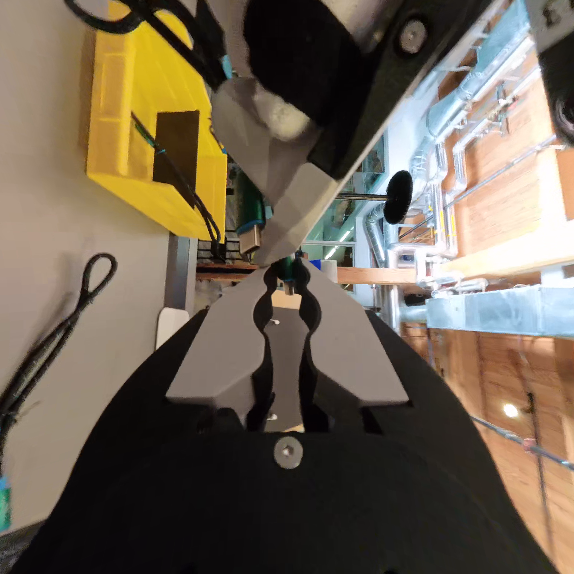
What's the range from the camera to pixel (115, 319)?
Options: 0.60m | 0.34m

0.34m

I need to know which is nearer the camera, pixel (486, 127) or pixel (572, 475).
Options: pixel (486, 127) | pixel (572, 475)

pixel (572, 475)

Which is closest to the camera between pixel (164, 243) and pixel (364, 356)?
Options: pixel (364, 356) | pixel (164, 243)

pixel (364, 356)

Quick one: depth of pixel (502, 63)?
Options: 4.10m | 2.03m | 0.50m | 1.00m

2.03m

